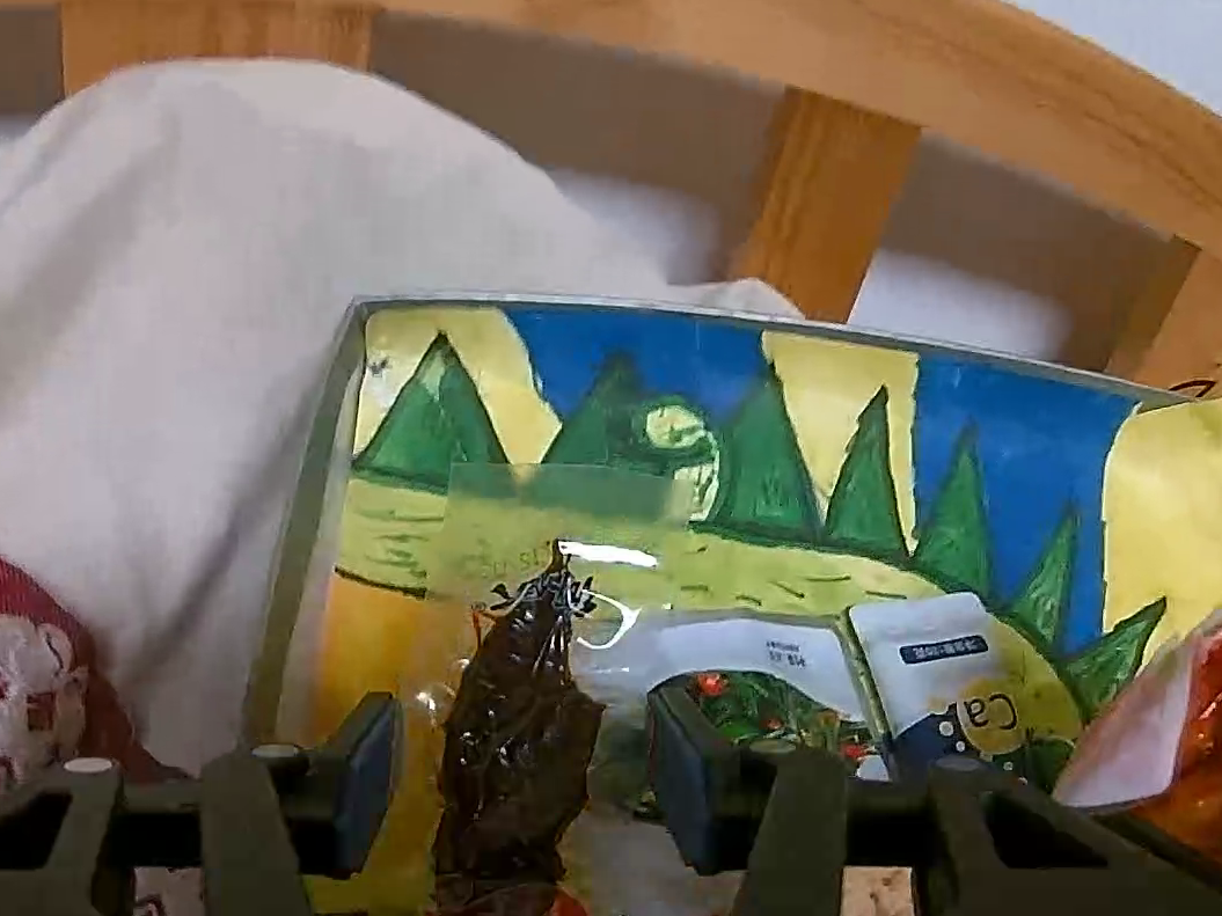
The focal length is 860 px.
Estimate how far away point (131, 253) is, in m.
0.207
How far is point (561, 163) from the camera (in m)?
0.284
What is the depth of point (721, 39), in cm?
24.1
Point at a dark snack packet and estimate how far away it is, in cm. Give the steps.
Location: (520, 723)
Opposite edges: (445, 732), (591, 757)
Span in the image = √((591 - 445)² + (757 - 732)²) = 148 px
Real span ≈ 2.5 cm
Depth = focal length · real span / span in the image = 860 · 2.5 / 148 = 14.5 cm
